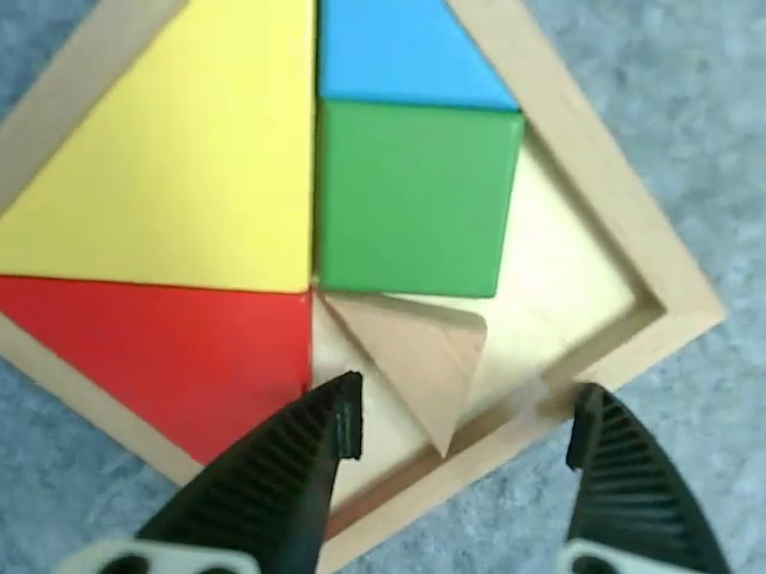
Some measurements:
The real-world width of the green square at x=414, y=197 is close to four centimetres.
Judging by eye, the red triangle at x=154, y=348 is twelve centimetres from the camera.
The green square at x=414, y=197 and the plain wooden triangle at x=414, y=353 sit about three centimetres from each other.
